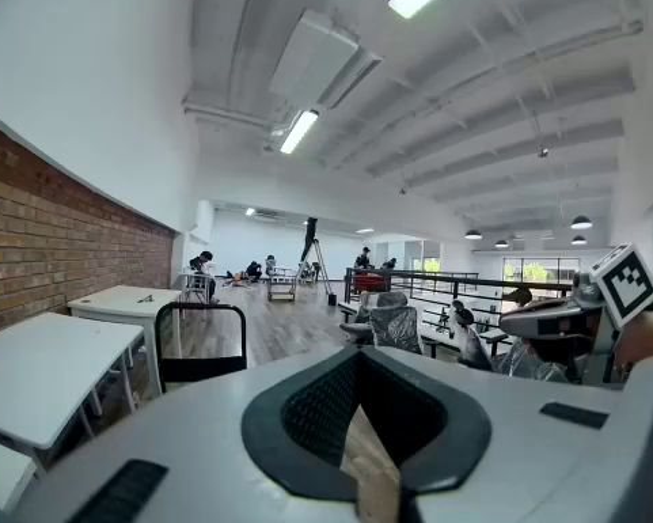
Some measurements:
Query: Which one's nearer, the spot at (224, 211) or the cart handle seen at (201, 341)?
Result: The cart handle seen at (201, 341).
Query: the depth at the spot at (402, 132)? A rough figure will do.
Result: ~3.2 metres.
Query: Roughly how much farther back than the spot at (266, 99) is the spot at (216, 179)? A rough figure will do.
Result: ~1.2 metres.
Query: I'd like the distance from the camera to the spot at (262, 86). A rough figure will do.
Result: ~2.1 metres.
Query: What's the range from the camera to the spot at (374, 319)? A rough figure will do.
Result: ~2.0 metres.
